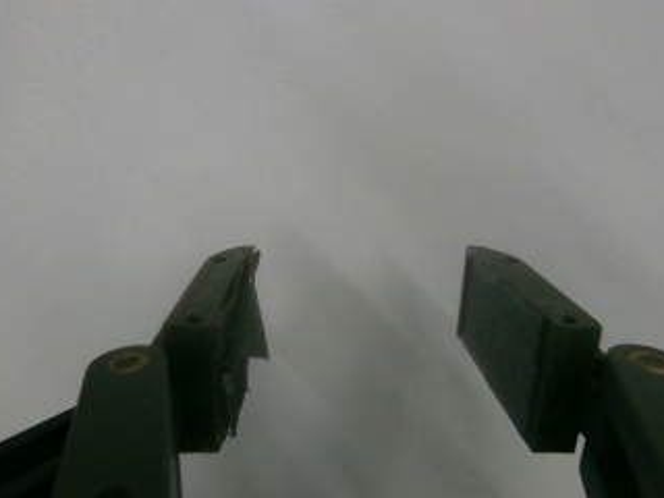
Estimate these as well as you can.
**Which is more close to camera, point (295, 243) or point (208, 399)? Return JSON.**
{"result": "point (208, 399)"}

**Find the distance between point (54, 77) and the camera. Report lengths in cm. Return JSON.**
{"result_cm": 14}

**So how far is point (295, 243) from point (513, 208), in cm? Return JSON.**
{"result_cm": 7}

